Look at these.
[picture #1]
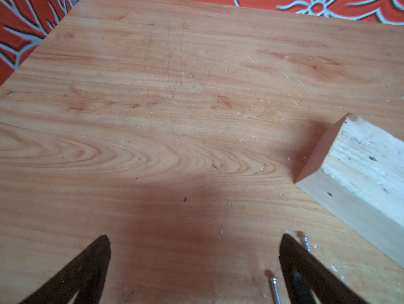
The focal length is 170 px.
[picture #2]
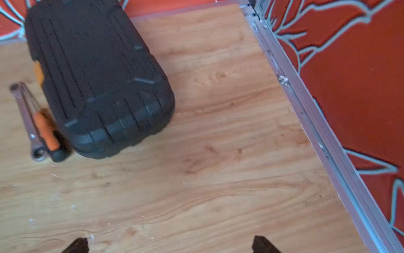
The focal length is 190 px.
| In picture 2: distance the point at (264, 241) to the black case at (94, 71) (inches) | 9.0 |
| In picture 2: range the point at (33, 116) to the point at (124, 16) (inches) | 7.5 |
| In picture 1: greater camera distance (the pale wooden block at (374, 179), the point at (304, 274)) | pale wooden block at (374, 179) |
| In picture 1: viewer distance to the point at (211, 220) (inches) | 6.1 |
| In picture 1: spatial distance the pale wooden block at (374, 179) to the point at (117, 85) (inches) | 11.2 |
